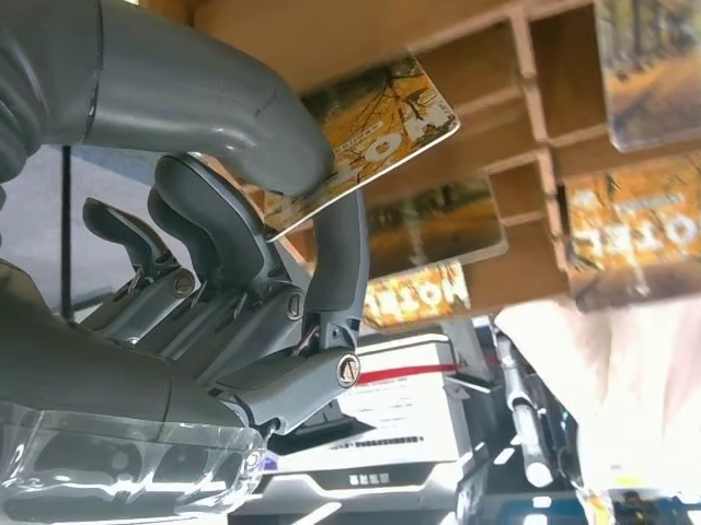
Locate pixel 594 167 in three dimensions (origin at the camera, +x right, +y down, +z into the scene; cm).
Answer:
(8.3, -3.2, 16.7)

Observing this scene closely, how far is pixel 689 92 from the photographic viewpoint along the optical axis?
0.460ft

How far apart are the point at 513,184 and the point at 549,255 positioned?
46 millimetres

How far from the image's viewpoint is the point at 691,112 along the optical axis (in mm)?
141

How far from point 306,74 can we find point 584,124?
8.8cm

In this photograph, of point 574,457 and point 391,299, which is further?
point 574,457

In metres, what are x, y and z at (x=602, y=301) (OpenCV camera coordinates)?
(0.105, 0.016, 0.203)

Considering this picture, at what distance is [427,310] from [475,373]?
137.48 inches

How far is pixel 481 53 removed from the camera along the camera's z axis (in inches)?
5.75

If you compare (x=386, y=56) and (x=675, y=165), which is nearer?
(x=386, y=56)

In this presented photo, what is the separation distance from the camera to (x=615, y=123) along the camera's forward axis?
0.480 ft

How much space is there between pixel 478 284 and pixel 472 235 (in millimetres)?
79

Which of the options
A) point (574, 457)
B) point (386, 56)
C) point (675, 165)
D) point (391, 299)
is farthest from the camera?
point (574, 457)

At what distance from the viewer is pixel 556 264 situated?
21.1 centimetres

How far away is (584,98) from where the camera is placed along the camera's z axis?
6.03 inches

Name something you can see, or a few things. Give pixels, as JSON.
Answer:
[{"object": "room key", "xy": [372, 137]}]

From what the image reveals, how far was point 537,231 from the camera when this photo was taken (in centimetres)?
21.6

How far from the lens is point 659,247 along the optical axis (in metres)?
0.177
